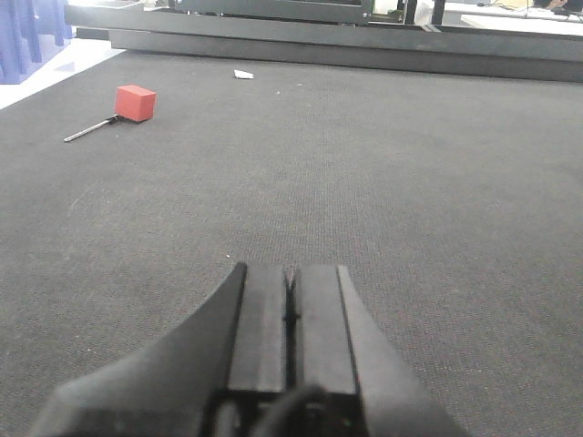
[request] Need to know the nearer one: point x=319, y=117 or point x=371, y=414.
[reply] point x=371, y=414
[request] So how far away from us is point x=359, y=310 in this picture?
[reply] 3.8 inches
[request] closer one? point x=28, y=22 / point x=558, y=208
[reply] point x=558, y=208
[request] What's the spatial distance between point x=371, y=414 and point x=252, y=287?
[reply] 1.8 inches
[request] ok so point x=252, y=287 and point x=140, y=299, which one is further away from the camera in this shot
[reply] point x=140, y=299
